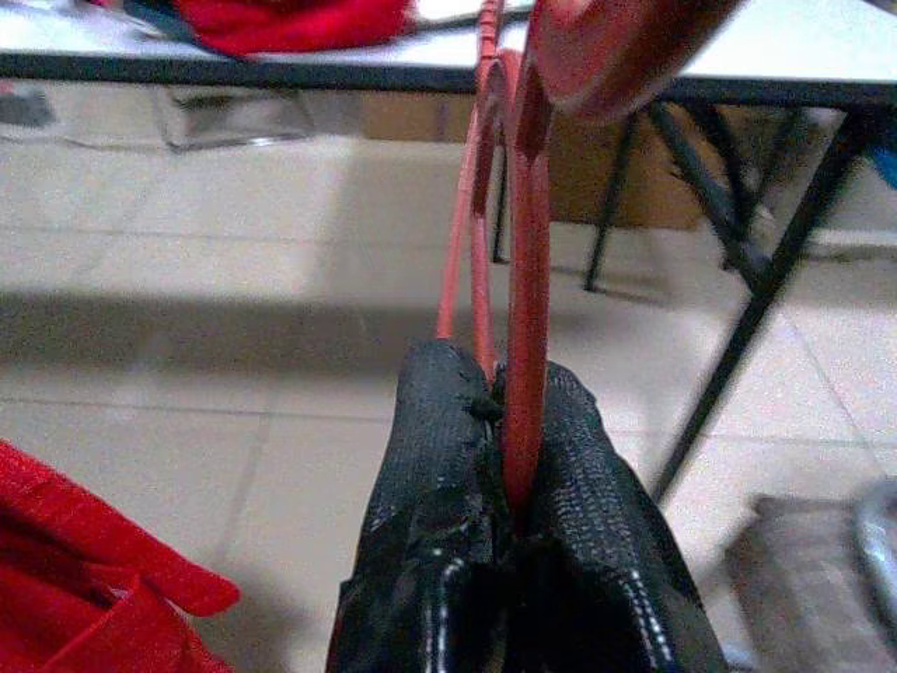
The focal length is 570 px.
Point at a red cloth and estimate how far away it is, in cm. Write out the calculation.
Location: (234, 27)
Endpoints: (192, 27), (404, 27)
Span in pixels = 404 - 192 = 212 px
True span ≈ 14.9 cm
Distance from the camera = focal length * true span / span in pixels = 570 * 14.9 / 212 = 40.1 cm
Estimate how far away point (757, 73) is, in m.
0.435
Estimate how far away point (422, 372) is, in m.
0.081
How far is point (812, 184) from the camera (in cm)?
55.3
